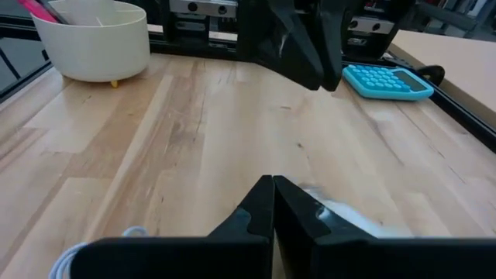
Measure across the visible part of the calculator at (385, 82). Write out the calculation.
Actual size ≈ 16.5 cm
Endpoints: (347, 80), (429, 85)
Size in pixels = sqrt((429 - 347)^2 + (85 - 80)^2) = 82 px
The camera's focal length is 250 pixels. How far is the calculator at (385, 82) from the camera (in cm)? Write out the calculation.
Depth = focal length * actual size / size in pixels = 250 * 16.5 / 82 = 50.3 cm
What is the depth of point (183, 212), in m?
0.242
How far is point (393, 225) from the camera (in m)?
0.260
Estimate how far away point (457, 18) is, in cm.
285.2
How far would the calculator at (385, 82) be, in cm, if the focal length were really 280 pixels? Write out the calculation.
Depth = focal length * actual size / size in pixels = 280 * 16.5 / 82 = 56.3 cm
